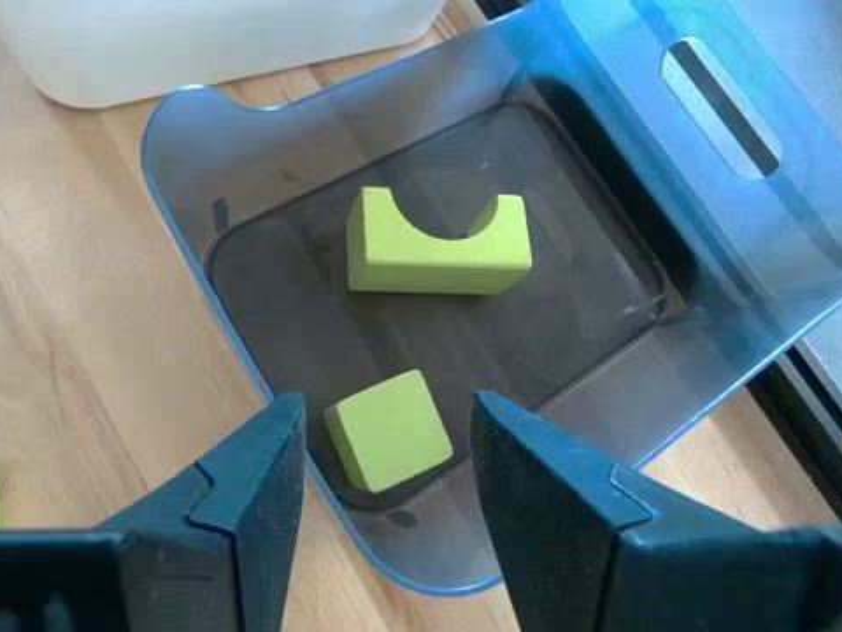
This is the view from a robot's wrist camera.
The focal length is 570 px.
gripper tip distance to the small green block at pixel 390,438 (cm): 7.2
